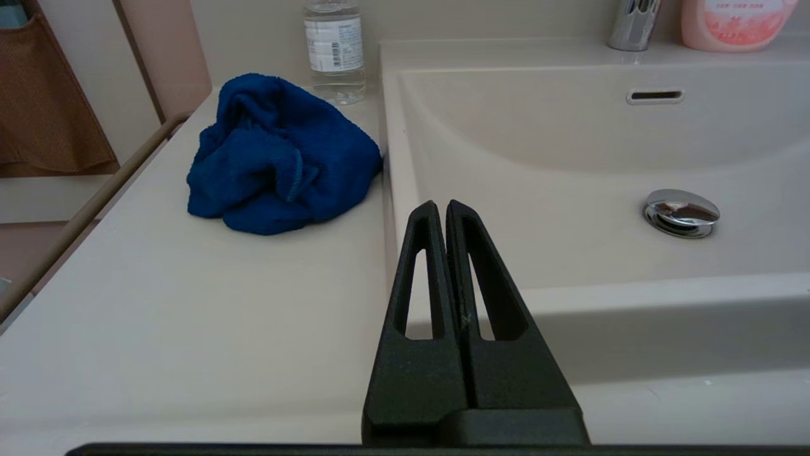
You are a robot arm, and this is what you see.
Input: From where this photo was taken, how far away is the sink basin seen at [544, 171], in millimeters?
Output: 492
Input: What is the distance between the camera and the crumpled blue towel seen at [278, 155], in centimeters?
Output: 26.6
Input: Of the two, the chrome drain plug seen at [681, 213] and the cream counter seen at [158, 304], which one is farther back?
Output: chrome drain plug
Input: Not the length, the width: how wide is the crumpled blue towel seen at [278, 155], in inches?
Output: 5.5
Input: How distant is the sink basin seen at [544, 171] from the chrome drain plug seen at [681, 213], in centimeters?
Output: 14.8
